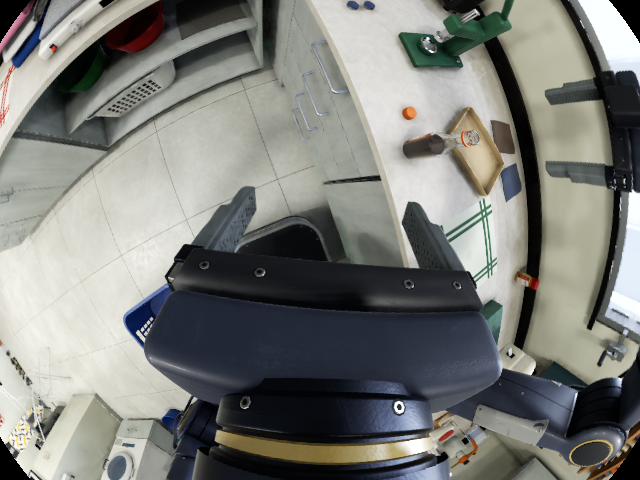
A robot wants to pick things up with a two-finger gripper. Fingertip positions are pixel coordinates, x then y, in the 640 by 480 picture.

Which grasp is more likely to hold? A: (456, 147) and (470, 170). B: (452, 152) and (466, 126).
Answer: B

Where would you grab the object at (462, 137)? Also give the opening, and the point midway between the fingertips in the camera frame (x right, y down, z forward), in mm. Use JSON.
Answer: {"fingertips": [[454, 125], [462, 155]], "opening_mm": 48, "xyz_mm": [214, -154, 281]}

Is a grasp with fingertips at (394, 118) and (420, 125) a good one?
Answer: No

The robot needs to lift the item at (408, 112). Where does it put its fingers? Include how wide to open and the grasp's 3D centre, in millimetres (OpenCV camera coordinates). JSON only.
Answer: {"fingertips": [[402, 104], [412, 123]], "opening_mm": 47, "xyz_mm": [186, -267, 405]}

